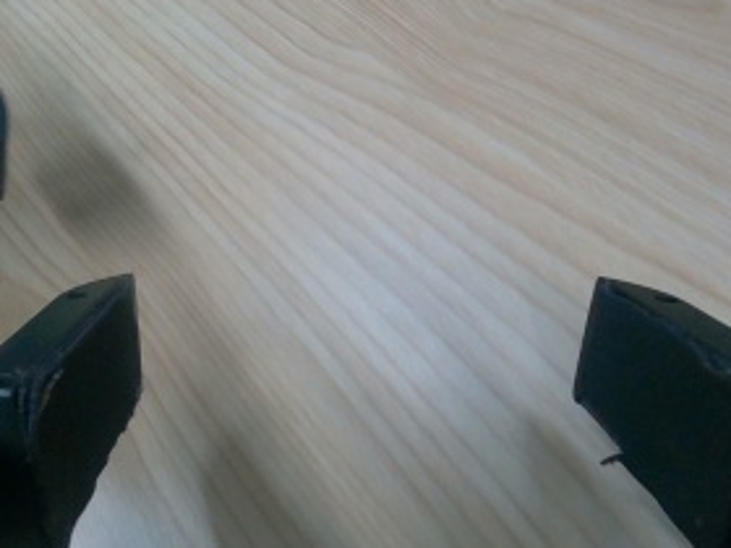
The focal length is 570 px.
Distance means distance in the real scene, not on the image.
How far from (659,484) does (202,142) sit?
14.2 centimetres

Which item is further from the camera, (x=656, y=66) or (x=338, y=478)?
(x=656, y=66)

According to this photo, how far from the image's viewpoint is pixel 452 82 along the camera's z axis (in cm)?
17.9

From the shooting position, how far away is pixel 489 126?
168 mm

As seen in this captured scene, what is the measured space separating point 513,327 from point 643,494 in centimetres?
4.0

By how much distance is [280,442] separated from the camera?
0.12m

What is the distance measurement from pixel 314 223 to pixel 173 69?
8.6 cm

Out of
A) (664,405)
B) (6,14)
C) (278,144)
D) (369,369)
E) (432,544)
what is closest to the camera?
(664,405)

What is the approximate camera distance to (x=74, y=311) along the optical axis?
0.223 ft

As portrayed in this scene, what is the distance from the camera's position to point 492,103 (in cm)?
17.3

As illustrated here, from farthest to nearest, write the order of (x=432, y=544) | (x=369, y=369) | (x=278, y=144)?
(x=278, y=144) > (x=369, y=369) > (x=432, y=544)

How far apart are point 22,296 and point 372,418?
3.71 inches

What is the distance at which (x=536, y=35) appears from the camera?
0.19 m

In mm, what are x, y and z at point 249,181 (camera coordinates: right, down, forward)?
(-33, -26, 158)

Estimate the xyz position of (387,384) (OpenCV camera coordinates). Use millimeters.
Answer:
(4, 24, 123)

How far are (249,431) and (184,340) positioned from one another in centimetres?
2.8

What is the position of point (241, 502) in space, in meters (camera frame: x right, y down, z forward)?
(-0.024, 0.045, 0.108)

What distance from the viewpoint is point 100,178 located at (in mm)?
159

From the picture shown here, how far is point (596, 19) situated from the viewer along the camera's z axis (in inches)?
7.66

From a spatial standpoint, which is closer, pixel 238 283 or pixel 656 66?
pixel 238 283

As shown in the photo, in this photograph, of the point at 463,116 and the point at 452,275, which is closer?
the point at 452,275

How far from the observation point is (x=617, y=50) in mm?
185

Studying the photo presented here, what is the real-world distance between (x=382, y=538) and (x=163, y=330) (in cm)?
6.8
